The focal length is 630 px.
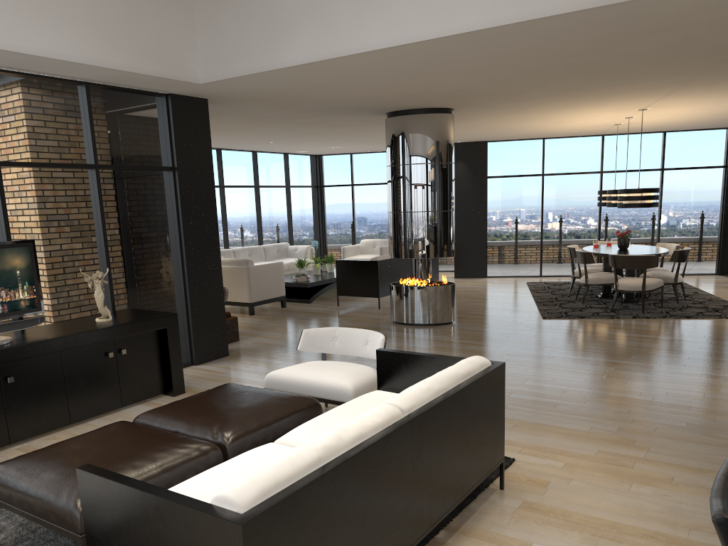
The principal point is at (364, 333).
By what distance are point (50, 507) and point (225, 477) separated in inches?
30.8

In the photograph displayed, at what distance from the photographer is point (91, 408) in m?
4.99

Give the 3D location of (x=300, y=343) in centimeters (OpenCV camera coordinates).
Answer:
(-50, 8, 491)

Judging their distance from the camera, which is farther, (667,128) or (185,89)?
(667,128)

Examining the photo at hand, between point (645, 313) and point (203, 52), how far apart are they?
6.37 m

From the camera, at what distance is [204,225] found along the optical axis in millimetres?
6587

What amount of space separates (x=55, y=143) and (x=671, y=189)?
10.9 m

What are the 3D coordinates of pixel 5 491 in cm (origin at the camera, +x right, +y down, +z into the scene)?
(-166, 74, 291)

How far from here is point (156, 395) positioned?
551 cm

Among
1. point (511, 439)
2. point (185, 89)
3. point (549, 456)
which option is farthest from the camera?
point (185, 89)

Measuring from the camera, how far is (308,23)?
495 centimetres

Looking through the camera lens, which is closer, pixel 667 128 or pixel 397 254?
pixel 397 254

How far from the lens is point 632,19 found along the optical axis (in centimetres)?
411

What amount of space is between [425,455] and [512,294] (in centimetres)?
837

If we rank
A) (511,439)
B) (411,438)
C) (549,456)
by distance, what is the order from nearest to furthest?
1. (411,438)
2. (549,456)
3. (511,439)

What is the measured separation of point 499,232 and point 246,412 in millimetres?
10211

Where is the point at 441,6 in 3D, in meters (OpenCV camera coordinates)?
(0.53, -2.26, 4.33)

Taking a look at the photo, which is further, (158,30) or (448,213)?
(448,213)

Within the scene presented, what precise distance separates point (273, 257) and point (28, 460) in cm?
1019

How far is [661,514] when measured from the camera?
3.24 m

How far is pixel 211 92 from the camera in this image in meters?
6.12

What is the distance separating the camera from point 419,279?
8.30 metres

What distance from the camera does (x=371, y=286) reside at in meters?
9.74
